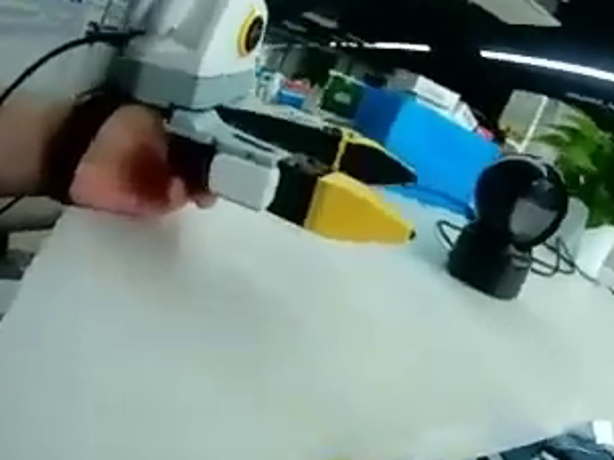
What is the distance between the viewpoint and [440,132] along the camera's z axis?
2.151ft

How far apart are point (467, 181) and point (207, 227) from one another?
0.548 meters

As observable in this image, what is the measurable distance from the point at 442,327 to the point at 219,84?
20.5 cm

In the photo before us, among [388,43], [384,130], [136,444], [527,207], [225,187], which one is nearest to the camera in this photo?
[136,444]

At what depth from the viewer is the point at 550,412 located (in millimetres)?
201

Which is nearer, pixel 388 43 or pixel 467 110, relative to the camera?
pixel 467 110

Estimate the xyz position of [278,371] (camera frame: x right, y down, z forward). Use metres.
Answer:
(-0.014, 0.058, 0.174)

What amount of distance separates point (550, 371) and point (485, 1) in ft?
14.820

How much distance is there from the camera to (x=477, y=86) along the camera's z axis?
5417 mm

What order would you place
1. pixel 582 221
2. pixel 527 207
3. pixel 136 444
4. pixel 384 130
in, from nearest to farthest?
1. pixel 136 444
2. pixel 527 207
3. pixel 384 130
4. pixel 582 221

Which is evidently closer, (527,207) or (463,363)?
(463,363)

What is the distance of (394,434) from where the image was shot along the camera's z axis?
15.6 cm

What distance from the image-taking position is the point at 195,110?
213 mm

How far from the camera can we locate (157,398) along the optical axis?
0.136m

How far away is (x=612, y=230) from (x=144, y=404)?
0.884 m

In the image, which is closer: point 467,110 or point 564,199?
point 564,199

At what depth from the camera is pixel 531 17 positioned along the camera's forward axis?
11.367 ft

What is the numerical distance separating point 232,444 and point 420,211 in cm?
55.1

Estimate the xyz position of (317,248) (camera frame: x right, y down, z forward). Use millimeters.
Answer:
(8, 14, 332)

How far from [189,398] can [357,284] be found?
16.8 cm

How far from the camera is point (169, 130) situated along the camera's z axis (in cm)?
21.4

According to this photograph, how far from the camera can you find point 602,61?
11.539 ft

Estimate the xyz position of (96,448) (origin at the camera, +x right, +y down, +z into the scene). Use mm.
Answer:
(-69, 60, 106)
